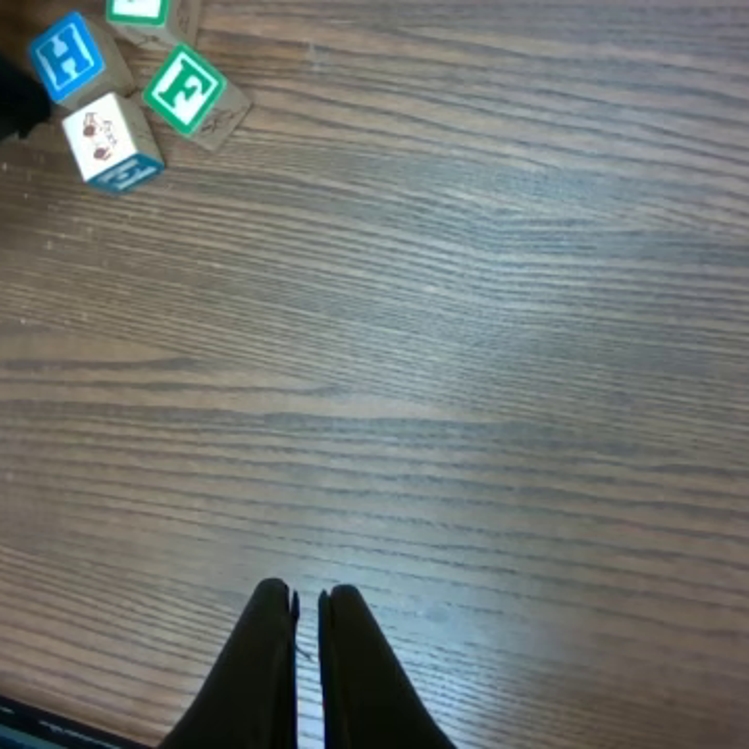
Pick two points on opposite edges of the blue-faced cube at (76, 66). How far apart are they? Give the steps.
Actual span ~ 3.7 cm
Edge pixels: (44, 84), (115, 45)
Apparent span = sqrt((115 - 44)**2 + (84 - 45)**2) = 81 px
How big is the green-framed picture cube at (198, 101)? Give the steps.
Actual span ~ 3.9 cm
Edge pixels: (161, 69), (232, 130)
Apparent span = sqrt((232 - 161)**2 + (130 - 69)**2) = 94 px
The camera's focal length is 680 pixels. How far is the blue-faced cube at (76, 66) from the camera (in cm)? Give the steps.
Distance from the camera = focal length * actual span / apparent span = 680 * 3.7 / 81 = 31.1 cm
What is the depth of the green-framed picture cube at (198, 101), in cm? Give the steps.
Distance from the camera = focal length * actual span / apparent span = 680 * 3.9 / 94 = 28.2 cm
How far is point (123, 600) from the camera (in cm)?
34.7
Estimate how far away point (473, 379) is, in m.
0.30
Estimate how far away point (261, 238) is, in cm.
31.8
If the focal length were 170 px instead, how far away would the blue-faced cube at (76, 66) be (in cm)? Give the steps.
Distance from the camera = focal length * actual span / apparent span = 170 * 3.7 / 81 = 7.8 cm
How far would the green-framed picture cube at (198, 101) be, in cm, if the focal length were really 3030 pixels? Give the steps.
Distance from the camera = focal length * actual span / apparent span = 3030 * 3.9 / 94 = 125.7 cm
